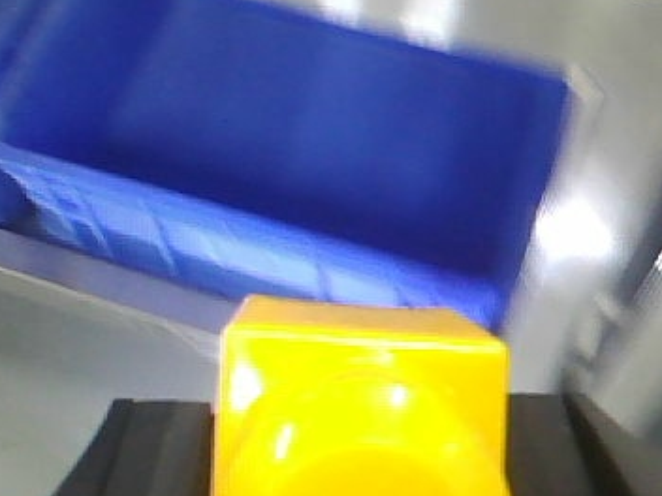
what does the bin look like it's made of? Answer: plastic, by the look of it
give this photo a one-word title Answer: gripper
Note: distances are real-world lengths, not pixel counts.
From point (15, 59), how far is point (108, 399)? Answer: about 48.6 centimetres
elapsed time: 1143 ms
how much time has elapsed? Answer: 1143 ms
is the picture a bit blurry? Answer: yes, quite blurry
